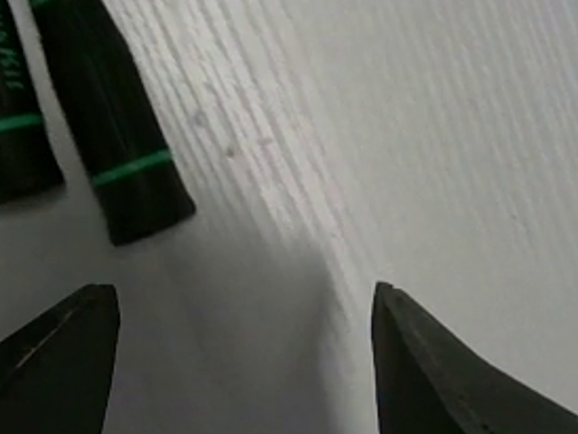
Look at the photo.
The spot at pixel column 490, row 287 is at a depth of 19 centimetres.
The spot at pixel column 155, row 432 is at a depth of 17 centimetres.
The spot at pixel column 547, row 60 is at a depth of 18 centimetres.
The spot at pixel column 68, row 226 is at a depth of 17 centimetres.
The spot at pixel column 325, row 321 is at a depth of 18 centimetres.
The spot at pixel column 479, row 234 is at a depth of 18 centimetres.
